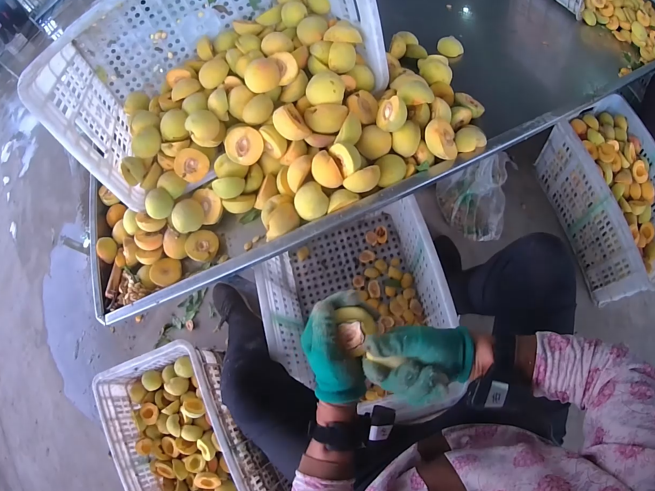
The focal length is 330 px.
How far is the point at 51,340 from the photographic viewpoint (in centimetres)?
101.5

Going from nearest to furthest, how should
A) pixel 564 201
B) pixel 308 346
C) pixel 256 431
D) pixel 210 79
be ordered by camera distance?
pixel 308 346, pixel 256 431, pixel 210 79, pixel 564 201

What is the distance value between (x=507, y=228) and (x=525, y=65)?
62.1 centimetres

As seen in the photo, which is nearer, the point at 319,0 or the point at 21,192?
the point at 319,0

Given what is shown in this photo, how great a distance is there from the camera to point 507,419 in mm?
398

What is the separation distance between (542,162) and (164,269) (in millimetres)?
1051

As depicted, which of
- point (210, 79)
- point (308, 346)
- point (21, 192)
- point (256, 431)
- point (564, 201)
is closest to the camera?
point (308, 346)

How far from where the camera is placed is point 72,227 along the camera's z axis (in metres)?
1.18

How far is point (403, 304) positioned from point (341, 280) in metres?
0.18

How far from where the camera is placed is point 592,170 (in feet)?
2.10

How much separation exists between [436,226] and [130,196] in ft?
2.51

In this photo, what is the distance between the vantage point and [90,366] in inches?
37.46

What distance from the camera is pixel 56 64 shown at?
346 mm

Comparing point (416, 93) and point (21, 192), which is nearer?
point (416, 93)

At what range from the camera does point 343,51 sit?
0.48 metres

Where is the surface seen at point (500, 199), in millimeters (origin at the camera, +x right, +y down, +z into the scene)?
(508, -126, 858)

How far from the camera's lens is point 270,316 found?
0.64 meters

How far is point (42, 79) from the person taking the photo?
0.30 m

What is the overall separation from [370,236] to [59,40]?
0.84 metres

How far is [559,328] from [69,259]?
167.5cm

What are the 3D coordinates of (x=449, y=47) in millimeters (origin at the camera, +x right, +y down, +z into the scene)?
(289, -436, 606)

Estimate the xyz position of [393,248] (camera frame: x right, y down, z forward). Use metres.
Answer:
(0.183, 0.008, 0.908)

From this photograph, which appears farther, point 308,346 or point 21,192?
point 21,192
